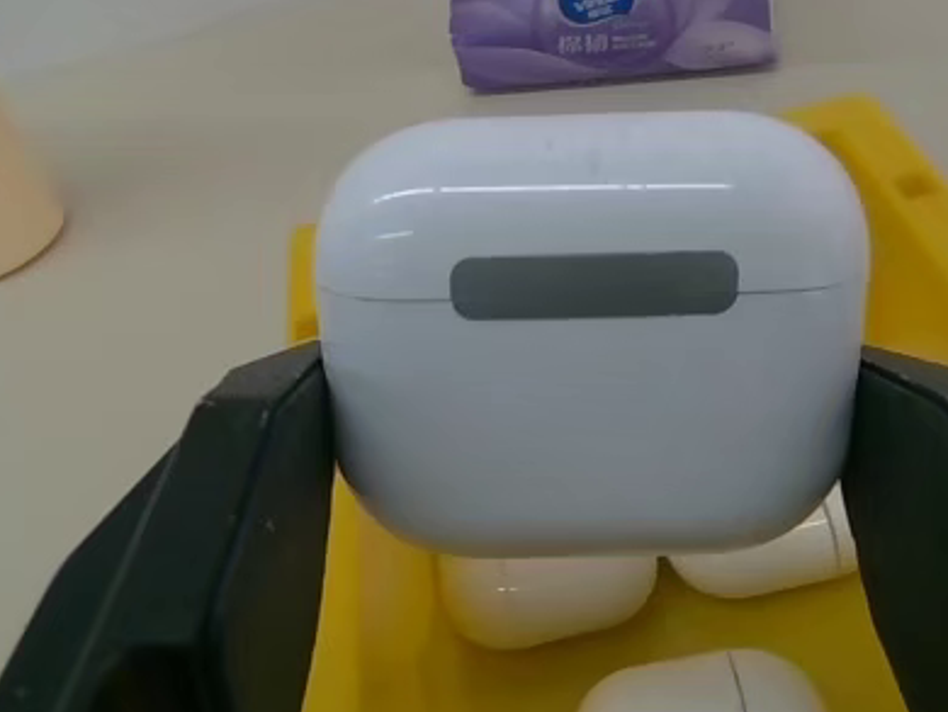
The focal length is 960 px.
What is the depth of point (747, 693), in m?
0.15
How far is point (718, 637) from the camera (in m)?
0.18
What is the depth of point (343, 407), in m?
0.09
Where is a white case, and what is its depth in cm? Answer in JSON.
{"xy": [591, 319], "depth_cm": 8.5}
